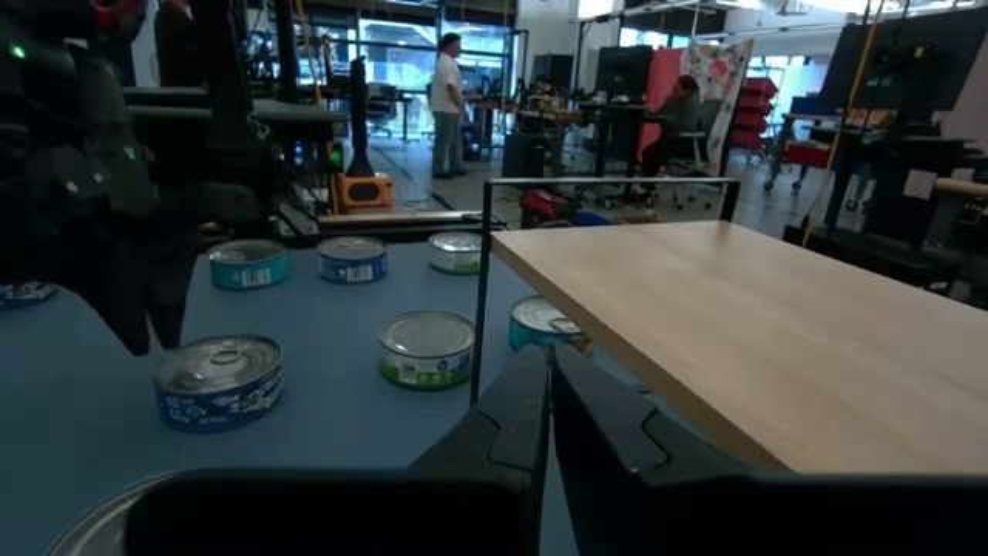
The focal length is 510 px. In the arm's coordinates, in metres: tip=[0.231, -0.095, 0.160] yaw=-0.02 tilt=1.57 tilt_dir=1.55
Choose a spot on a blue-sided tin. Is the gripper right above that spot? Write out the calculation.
Blue-sided tin: at (218, 379)
Going straight down, the gripper lands at: (535, 476)
Error right in the picture ≈ -0.200 m
Error up in the picture ≈ 0.209 m
Picture right, in the arm's axes = (cos(yaw), sin(yaw)) = (cos(-0.02), sin(-0.02)) = (1.000, -0.020)
Picture up, in the arm's axes = (-sin(yaw), cos(yaw)) = (0.020, 1.000)
Move = error right * picture right + error up * picture up = -0.200 * (1.000, -0.020) + 0.209 * (0.020, 1.000) = (-0.196, 0.213) m
Target = tip + move = (0.231, -0.095) + (-0.196, 0.213) = (0.035, 0.118) m
Distance to move = sqrt((-0.196)^2 + 0.213^2) = 0.289 m
Lined up (within 0.02 m)? 0.289 >= 0.02, so no
